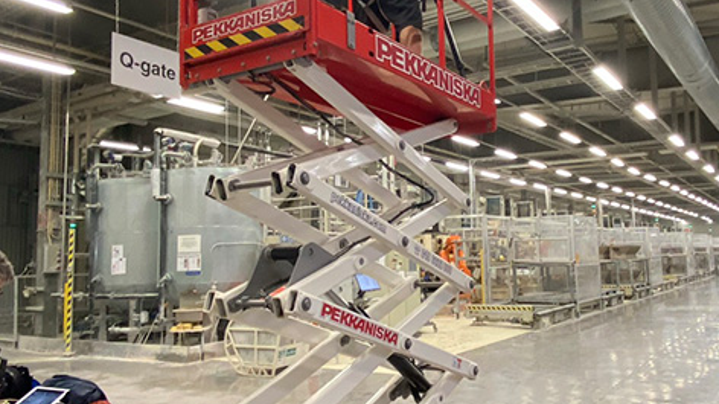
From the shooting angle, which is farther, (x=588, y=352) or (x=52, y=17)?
(x=52, y=17)

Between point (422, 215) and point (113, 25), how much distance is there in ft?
34.8

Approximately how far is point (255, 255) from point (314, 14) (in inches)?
358

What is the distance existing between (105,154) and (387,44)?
1456 cm

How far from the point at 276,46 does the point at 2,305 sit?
23926 millimetres

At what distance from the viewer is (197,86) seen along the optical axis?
2837 mm

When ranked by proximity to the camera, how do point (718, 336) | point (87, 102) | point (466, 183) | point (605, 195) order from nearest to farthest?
point (718, 336) < point (87, 102) < point (466, 183) < point (605, 195)

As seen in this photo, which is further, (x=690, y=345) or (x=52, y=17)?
(x=52, y=17)

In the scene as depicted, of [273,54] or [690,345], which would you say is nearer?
[273,54]

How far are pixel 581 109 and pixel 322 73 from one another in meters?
15.2

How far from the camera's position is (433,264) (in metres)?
2.96

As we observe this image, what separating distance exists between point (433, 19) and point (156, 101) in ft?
24.3

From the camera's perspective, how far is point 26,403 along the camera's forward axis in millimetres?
3318

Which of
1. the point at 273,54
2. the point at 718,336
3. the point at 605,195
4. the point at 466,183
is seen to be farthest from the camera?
the point at 605,195

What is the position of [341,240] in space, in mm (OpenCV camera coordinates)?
(-62, 158, 2714)

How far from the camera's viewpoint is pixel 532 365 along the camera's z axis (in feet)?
29.3

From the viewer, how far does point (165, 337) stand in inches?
479

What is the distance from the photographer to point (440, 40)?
304 centimetres

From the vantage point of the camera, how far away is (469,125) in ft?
11.0

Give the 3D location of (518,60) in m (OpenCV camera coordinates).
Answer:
(3.08, -2.73, 11.56)

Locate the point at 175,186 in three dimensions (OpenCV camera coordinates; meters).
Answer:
(-3.33, -0.31, 11.92)

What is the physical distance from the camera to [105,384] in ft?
28.8

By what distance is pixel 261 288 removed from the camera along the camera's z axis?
104 inches
